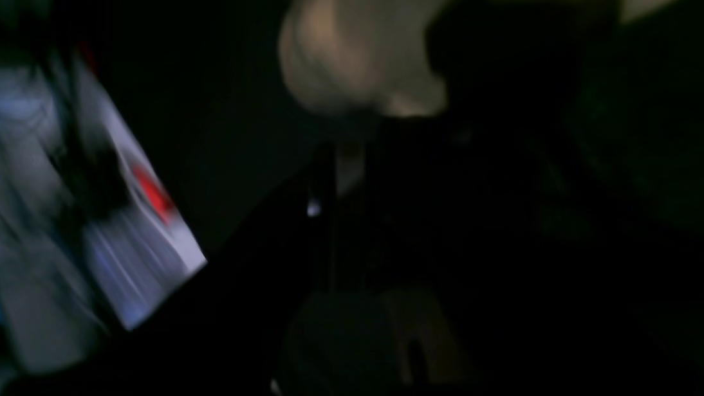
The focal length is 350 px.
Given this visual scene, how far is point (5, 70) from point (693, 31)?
763 mm

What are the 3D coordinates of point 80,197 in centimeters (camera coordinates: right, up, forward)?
(-35.9, 0.1, 45.4)

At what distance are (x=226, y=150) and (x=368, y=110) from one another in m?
0.15

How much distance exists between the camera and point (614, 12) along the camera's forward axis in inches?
3.82

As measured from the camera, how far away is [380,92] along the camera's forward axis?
160 millimetres

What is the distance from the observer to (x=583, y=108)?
0.11 meters

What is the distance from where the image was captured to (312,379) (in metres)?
0.29

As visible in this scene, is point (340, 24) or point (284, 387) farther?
point (284, 387)

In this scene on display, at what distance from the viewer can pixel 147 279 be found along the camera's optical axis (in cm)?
38.4

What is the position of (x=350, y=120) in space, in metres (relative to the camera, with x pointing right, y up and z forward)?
(-0.001, 0.040, 0.179)

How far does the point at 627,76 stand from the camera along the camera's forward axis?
0.328ft

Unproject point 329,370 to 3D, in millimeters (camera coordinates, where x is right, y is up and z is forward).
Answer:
(-17, -132, 268)

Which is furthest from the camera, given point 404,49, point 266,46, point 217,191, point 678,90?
point 217,191

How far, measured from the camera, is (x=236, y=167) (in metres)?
0.27

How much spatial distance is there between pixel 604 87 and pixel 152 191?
0.41 meters

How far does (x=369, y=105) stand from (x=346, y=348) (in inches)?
6.60

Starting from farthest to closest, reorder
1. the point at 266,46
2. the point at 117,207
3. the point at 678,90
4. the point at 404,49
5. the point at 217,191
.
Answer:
the point at 117,207 → the point at 217,191 → the point at 266,46 → the point at 404,49 → the point at 678,90

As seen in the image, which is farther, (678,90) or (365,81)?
(365,81)

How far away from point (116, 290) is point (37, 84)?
41.9 cm

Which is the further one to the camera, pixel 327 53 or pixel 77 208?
pixel 77 208

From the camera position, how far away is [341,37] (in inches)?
6.56

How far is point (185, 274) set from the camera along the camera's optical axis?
0.39 meters

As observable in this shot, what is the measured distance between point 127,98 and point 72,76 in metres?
0.18
